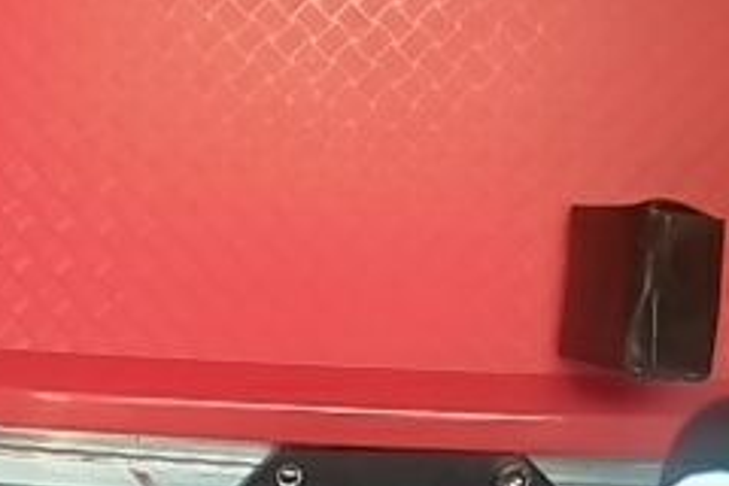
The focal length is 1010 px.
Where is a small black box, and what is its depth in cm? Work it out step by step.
Location: (642, 290)
Edge pixels: (635, 376), (649, 200)
Size in the image = √((649 − 635)² + (376 − 200)²) = 177 px
Physical size ≈ 4.1 cm
Depth = focal length × physical size / size in the image = 1010 × 4.1 / 177 = 23.4 cm
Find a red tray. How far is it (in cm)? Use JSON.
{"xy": [235, 302], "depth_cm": 28.5}
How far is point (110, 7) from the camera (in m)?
0.294
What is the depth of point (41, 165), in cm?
29.0
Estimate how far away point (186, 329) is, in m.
0.285
